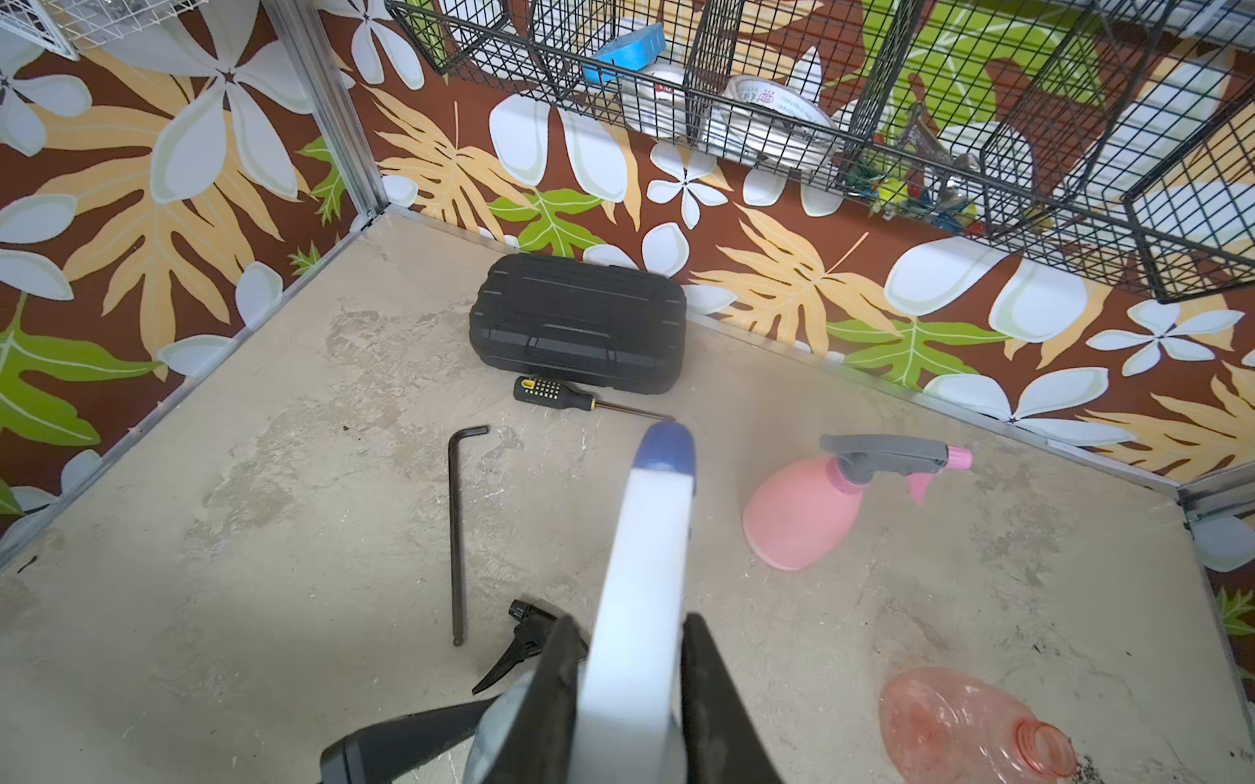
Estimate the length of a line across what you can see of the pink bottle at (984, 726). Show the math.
Physical span ~ 13.5 cm
Edge pixels: (880, 726), (1052, 726)
Span in pixels = 1052 - 880 = 172 px
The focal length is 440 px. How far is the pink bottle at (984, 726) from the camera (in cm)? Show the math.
Distance = focal length * physical span / span in pixels = 440 * 13.5 / 172 = 34.5 cm
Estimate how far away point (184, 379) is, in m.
0.54
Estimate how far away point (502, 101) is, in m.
0.52
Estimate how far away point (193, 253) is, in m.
0.50
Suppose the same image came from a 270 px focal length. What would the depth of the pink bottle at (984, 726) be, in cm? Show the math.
Distance = focal length * physical span / span in pixels = 270 * 13.5 / 172 = 21.2 cm
